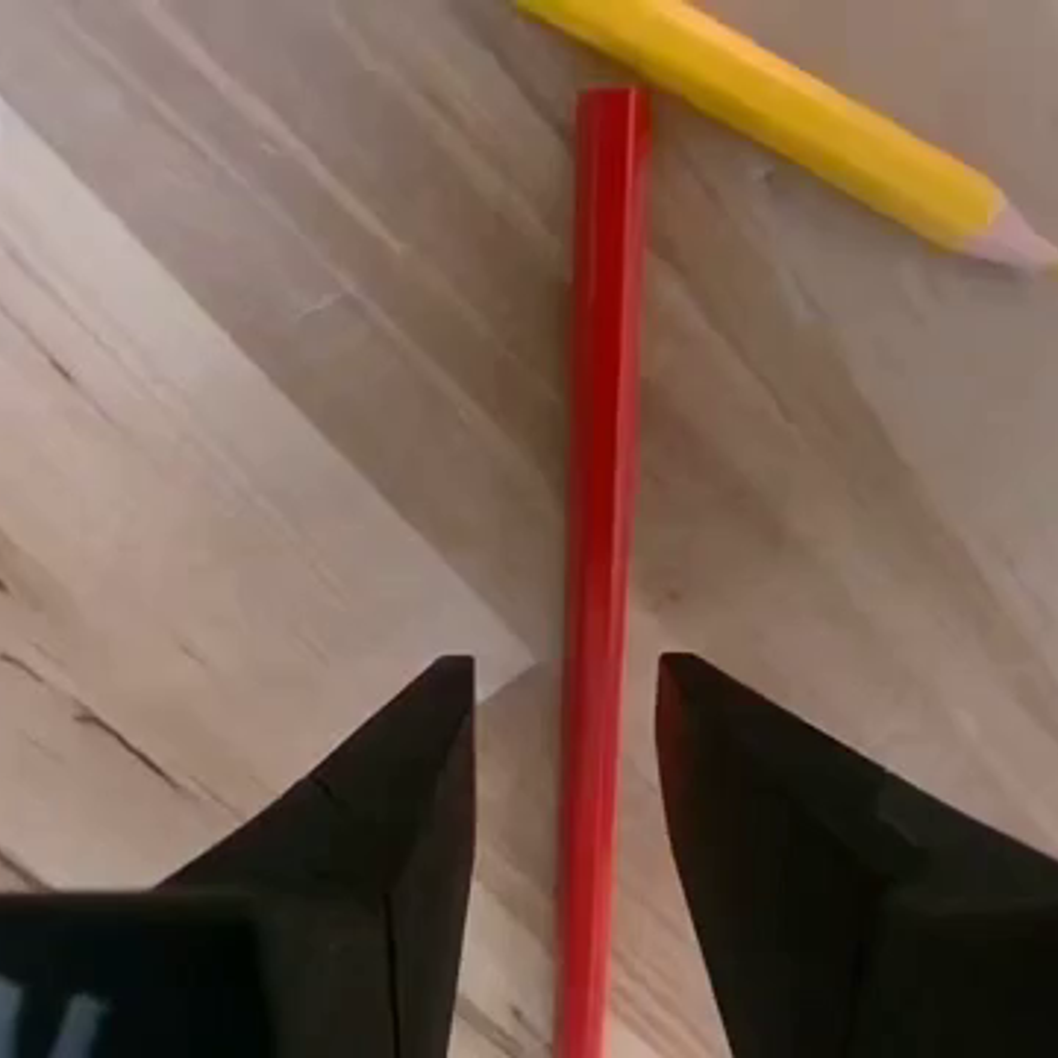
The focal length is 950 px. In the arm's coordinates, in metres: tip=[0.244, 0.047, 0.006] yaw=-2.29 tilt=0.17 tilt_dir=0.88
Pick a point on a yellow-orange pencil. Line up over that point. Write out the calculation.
Yellow-orange pencil: at (800, 127)
Where the gripper would land: (590, 643)
Error right in the picture: about 0.019 m
Error up in the picture: about 0.060 m
Picture right, in the arm's axes = (cos(yaw), sin(yaw)) = (cos(-2.29), sin(-2.29)) = (-0.659, -0.752)
Picture up, in the arm's axes = (-sin(yaw), cos(yaw)) = (0.752, -0.659)
Move = error right * picture right + error up * picture up = 0.019 * (-0.659, -0.752) + 0.060 * (0.752, -0.659) = (0.033, -0.054) m
Target = tip + move = (0.244, 0.047) + (0.033, -0.054) = (0.277, -0.007) m
Length of the move = sqrt(0.033^2 + (-0.054)^2) = 0.063 m
Lined up already (within 0.02 m)? 0.063 >= 0.02, so no
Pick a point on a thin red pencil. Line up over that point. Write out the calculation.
Thin red pencil: at (603, 501)
Where the gripper would land: (590, 643)
Error right in the picture: about 0.001 m
Error up in the picture: about 0.019 m
Picture right, in the arm's axes = (cos(yaw), sin(yaw)) = (cos(-2.29), sin(-2.29)) = (-0.659, -0.752)
Picture up, in the arm's axes = (-sin(yaw), cos(yaw)) = (0.752, -0.659)
Move = error right * picture right + error up * picture up = 0.001 * (-0.659, -0.752) + 0.019 * (0.752, -0.659) = (0.014, -0.013) m
Target = tip + move = (0.244, 0.047) + (0.014, -0.013) = (0.258, 0.034) m
Length of the move = sqrt(0.014^2 + (-0.013)^2) = 0.019 m
Lined up already (within 0.02 m)? 0.019 < 0.02, so yes
